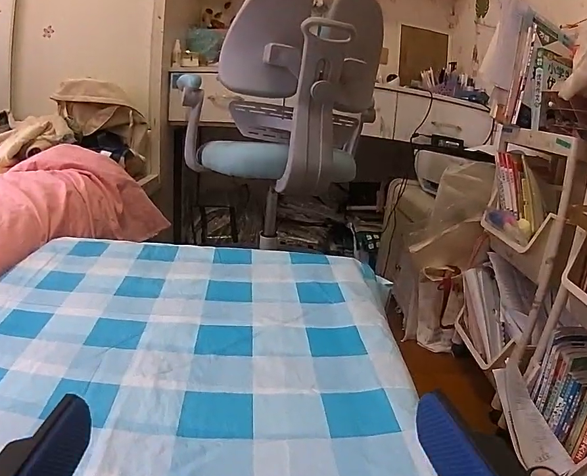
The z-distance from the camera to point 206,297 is 46.8 centimeters.
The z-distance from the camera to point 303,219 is 177.3 centimeters.
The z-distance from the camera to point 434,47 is 177.2 centimeters.
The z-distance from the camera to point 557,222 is 74.1 centimeters.
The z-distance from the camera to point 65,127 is 106.5 centimeters.
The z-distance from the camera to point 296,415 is 29.0 centimeters.
